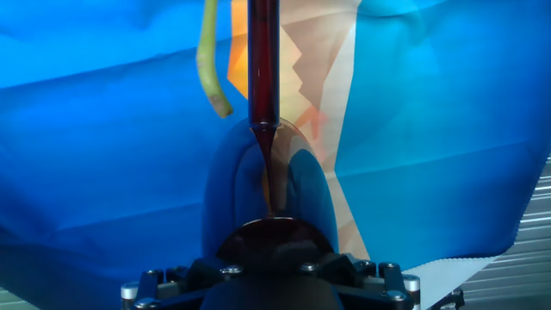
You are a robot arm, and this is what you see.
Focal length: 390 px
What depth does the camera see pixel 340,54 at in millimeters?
394 mm
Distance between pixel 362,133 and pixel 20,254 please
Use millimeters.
520 mm
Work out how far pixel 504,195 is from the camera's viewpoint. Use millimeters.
569 mm
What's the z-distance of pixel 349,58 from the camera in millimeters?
398 mm
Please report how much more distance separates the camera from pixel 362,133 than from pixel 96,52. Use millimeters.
92 mm
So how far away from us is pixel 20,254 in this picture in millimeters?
571 mm
